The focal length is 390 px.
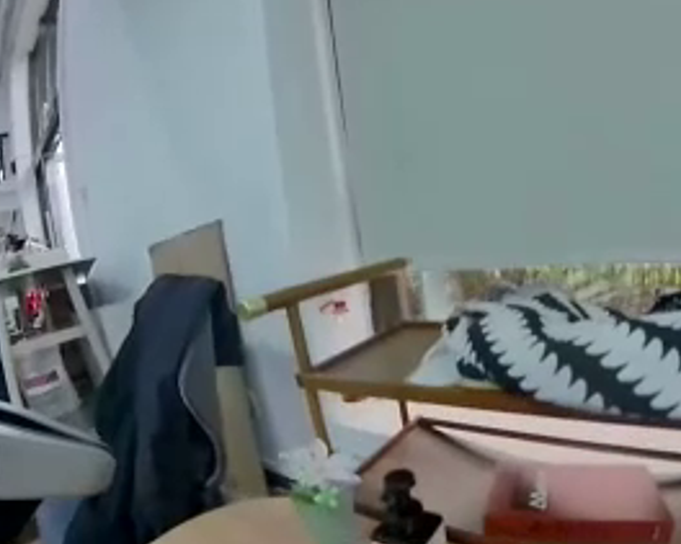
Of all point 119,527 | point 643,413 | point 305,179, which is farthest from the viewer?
point 305,179

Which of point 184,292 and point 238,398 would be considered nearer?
point 184,292

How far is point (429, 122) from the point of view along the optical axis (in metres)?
0.897

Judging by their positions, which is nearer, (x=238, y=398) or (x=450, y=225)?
(x=450, y=225)

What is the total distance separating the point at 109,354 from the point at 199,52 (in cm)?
132.1

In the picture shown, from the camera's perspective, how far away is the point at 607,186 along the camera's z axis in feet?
2.106

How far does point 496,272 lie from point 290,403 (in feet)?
2.330

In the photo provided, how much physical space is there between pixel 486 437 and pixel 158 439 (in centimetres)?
62.1

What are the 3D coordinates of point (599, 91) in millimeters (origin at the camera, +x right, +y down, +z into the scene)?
(468, -369, 629)

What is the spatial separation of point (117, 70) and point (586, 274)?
2.038 meters

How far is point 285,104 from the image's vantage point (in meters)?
0.986

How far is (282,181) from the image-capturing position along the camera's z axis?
38.63 inches

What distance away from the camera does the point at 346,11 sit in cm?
102.1

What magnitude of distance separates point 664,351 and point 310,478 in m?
0.393

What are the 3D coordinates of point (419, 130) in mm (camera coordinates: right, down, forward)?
(179, -344, 920)

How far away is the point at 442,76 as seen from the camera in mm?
858

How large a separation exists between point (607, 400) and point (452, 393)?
0.173 metres

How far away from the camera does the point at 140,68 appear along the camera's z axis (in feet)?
4.903

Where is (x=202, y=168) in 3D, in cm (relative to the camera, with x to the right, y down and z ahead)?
(-43.4, -33.0, 124.1)

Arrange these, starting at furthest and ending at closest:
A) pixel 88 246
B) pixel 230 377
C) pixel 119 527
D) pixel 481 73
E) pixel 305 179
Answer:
1. pixel 88 246
2. pixel 230 377
3. pixel 305 179
4. pixel 481 73
5. pixel 119 527

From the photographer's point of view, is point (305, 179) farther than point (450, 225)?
Yes

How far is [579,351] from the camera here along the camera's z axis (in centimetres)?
27.3

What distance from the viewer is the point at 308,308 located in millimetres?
1016
